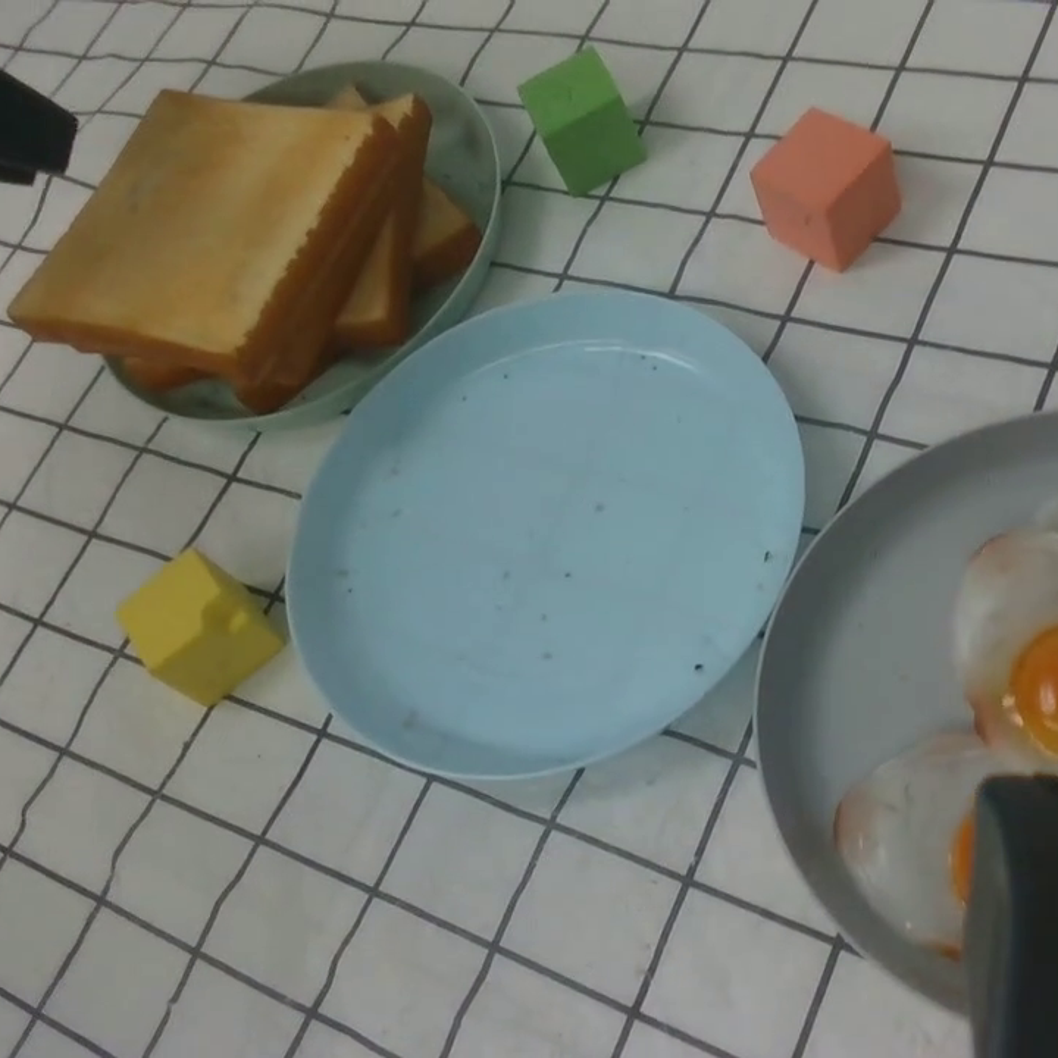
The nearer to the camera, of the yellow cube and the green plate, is the yellow cube.
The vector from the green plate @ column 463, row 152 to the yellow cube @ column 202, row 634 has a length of 23.4 centimetres.
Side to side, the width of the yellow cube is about 4.2 centimetres.
